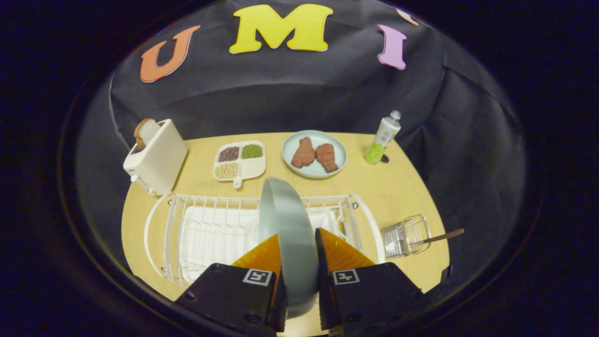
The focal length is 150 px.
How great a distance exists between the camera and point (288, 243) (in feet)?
0.30

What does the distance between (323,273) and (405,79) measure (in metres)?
0.88

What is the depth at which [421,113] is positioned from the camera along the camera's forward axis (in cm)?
64.0

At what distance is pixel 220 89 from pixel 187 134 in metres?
0.31

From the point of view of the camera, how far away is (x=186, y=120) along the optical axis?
485 millimetres

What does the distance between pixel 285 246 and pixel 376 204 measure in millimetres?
363

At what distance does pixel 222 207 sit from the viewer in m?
0.33

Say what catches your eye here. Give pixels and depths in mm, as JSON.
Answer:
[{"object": "upright plate", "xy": [283, 210], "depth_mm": 113}, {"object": "tube", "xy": [383, 138], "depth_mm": 389}]

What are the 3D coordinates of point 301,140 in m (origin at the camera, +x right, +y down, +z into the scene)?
(-0.009, -0.126, 0.524)

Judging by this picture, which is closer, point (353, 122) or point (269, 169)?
point (269, 169)

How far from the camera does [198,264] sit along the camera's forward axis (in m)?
0.21

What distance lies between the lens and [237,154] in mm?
460

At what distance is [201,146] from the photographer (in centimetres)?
49.2

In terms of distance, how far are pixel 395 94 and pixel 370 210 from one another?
2.178 feet

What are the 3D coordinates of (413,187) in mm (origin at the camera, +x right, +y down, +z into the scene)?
(386, 65, 423)

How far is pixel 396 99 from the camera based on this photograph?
1.909 ft

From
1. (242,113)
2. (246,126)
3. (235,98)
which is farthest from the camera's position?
(246,126)

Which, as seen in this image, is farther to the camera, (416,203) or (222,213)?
(416,203)
